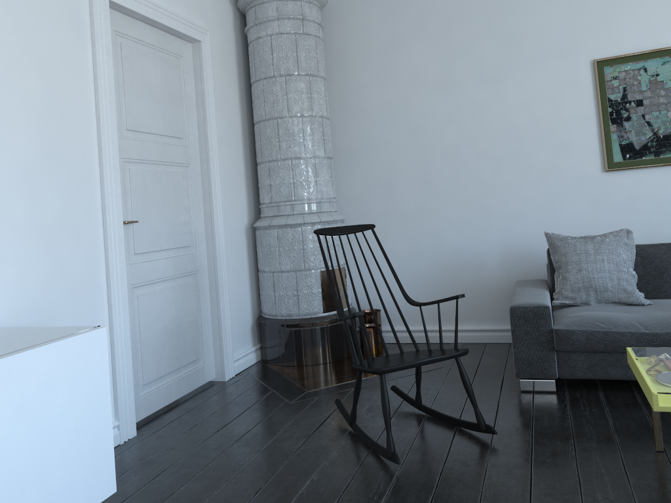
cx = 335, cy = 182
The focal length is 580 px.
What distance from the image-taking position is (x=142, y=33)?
11.6 feet

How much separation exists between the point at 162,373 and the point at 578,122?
3303 mm

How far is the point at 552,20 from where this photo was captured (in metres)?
4.28

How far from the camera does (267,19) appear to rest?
434 centimetres

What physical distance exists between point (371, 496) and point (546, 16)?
352 centimetres

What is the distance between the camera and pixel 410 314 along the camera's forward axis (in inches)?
181

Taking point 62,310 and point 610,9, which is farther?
point 610,9

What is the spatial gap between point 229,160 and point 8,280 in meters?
2.04

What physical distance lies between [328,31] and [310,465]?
3445 millimetres

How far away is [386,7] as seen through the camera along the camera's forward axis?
4704 mm

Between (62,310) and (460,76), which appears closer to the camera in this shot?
(62,310)

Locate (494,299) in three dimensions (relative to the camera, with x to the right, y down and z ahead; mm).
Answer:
(1206, 888, 4380)

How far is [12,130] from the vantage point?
253cm

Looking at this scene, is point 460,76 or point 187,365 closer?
point 187,365

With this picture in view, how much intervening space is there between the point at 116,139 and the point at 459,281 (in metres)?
2.73

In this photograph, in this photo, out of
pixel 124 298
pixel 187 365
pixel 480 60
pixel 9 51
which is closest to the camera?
pixel 9 51

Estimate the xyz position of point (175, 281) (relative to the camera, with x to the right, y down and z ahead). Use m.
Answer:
(-1.01, 0.62, 3.63)

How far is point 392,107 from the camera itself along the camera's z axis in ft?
15.3

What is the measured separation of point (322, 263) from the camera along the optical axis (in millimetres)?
4242

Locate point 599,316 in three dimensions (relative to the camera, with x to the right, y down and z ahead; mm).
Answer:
(1471, 743, 3218)

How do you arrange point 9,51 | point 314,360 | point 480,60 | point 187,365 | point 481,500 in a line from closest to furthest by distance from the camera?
point 481,500
point 9,51
point 187,365
point 314,360
point 480,60

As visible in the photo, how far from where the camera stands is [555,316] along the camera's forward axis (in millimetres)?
3431

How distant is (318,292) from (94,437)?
2.26 m
